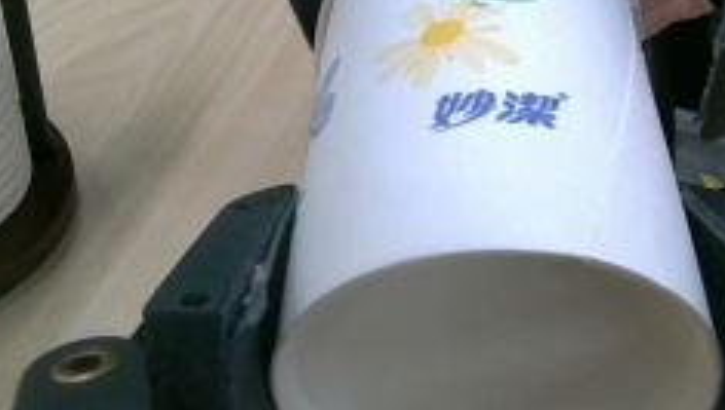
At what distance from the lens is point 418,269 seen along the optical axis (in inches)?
2.40

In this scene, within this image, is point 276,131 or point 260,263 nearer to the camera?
point 260,263

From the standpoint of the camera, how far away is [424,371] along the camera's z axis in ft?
0.235

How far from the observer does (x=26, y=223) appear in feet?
0.682

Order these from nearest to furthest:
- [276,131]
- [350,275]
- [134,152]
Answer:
[350,275] < [134,152] < [276,131]

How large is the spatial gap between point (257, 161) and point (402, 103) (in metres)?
0.194

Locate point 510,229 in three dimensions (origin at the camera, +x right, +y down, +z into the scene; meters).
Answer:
(0.013, 0.002, 0.059)

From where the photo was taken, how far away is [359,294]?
64 millimetres

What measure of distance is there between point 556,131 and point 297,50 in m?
0.270

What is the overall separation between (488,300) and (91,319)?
0.548 ft

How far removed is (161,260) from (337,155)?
0.157 meters

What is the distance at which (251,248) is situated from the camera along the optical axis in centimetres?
7.5

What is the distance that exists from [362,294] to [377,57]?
0.114 ft

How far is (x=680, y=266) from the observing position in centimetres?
6.4

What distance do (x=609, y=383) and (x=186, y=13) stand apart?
0.303m

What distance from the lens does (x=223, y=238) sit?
0.256 feet

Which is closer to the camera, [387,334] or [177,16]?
[387,334]

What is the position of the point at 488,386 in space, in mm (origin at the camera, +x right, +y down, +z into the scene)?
(14, 20, 73)

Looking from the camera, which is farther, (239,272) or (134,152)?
(134,152)

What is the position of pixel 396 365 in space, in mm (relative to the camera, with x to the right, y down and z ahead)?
(4, 17, 71)

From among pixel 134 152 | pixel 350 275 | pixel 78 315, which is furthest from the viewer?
pixel 134 152

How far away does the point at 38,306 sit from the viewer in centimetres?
20.2

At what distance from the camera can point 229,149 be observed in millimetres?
265
